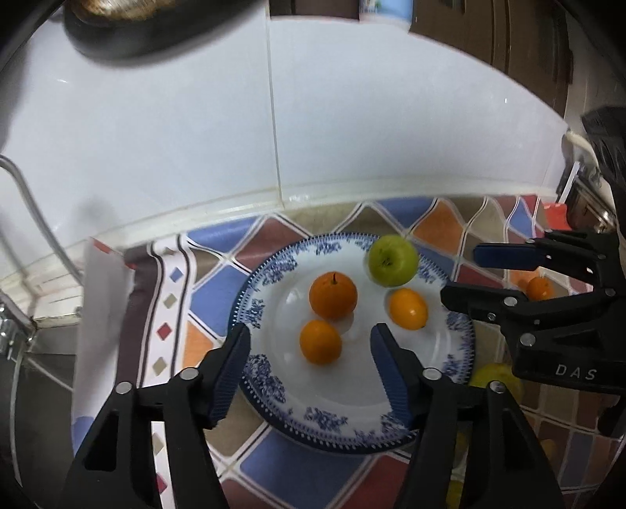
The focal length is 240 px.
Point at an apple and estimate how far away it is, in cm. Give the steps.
Location: (392, 257)
Opposite edges: (393, 235), (393, 286)
Span in the image = 286 - 235 = 51 px
True span ≈ 4.7 cm
Depth = focal length × true span / span in the image = 240 × 4.7 / 51 = 22.1 cm
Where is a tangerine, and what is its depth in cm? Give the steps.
Location: (333, 290)
Opposite edges: (312, 309), (353, 283)
Span in the image = √((353 - 312)² + (309 - 283)²) = 49 px
True span ≈ 4.0 cm
Depth = focal length × true span / span in the image = 240 × 4.0 / 49 = 19.6 cm
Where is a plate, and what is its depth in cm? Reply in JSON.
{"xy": [335, 407], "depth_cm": 15.1}
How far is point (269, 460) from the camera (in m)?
0.13
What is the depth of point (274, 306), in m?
0.21
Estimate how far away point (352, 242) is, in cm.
26.2
